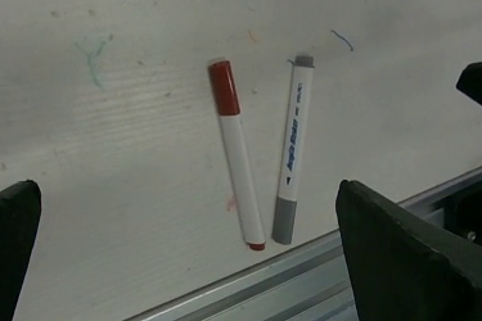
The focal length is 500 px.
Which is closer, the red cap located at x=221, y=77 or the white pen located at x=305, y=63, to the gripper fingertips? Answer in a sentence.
Measured against the red cap located at x=221, y=77 and the white pen located at x=305, y=63, the gripper tips sit closer to the red cap.
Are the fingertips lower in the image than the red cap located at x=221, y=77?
Yes.
